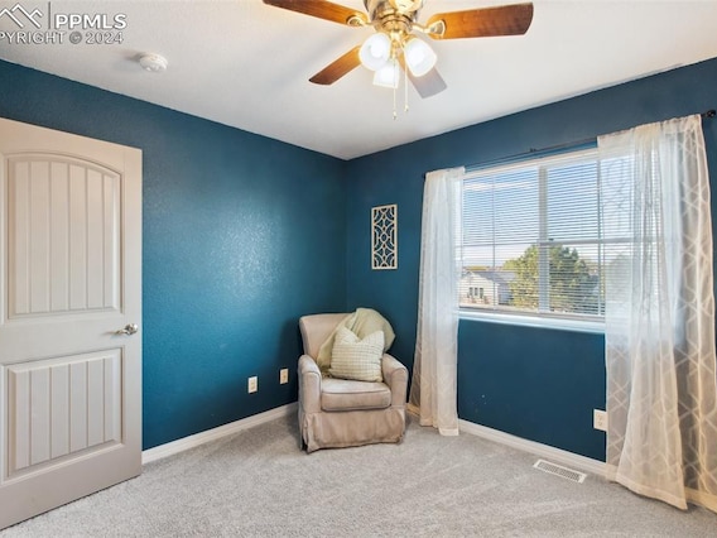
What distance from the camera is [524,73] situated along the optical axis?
208cm

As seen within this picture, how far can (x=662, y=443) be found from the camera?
76.4 inches

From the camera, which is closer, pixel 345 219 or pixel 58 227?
pixel 58 227

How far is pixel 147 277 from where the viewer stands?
8.25 feet

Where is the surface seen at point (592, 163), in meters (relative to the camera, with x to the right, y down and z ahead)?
(1.49, -0.67, 2.32)

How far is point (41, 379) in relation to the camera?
6.51ft

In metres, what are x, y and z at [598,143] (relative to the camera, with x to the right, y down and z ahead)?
(1.45, -0.76, 2.21)

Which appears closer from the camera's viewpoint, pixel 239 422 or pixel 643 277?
pixel 643 277

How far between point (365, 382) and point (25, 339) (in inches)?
76.3

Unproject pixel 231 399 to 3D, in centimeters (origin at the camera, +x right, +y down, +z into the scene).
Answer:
(-98, 101, 295)

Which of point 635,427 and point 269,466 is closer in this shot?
point 635,427

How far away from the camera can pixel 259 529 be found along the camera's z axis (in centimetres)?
183

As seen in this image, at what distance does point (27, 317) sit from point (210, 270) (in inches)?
42.1

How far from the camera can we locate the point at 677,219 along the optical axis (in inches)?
76.4

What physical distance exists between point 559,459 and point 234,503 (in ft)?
6.58

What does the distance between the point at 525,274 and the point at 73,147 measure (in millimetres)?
2868

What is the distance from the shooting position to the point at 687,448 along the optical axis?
1.94 m

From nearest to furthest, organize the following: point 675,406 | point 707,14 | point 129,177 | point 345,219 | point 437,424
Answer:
point 707,14, point 675,406, point 129,177, point 437,424, point 345,219

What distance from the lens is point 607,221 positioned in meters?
2.19

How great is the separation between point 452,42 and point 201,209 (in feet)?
6.51

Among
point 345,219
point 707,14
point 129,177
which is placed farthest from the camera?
point 345,219

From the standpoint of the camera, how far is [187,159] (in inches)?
107

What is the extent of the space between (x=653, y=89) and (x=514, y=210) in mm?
1012
